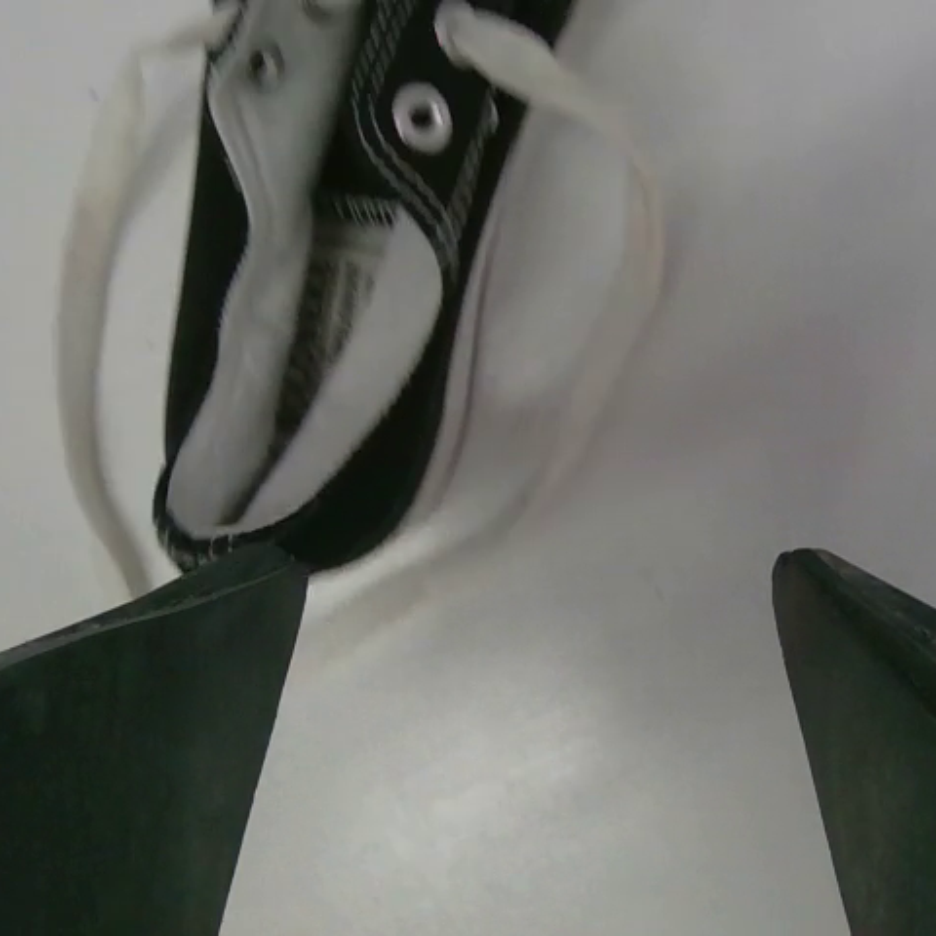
how far to the small black canvas sneaker located at x=381, y=422 from the fingertips
Reply in plain English.
Answer:
5.6 centimetres away.
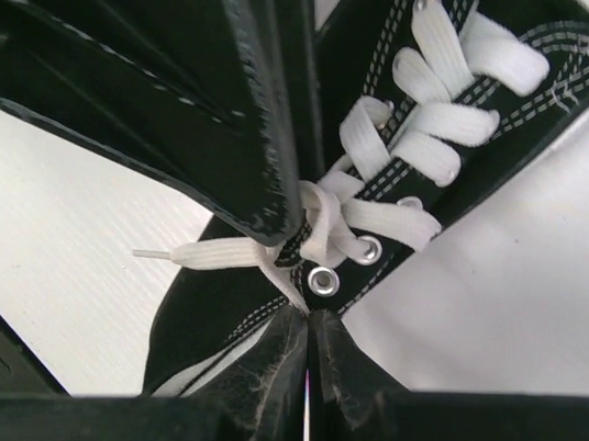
how far to the shoe located at x=217, y=307 from the fingertips
Reply in plain English.
Answer:
5.0 centimetres away.
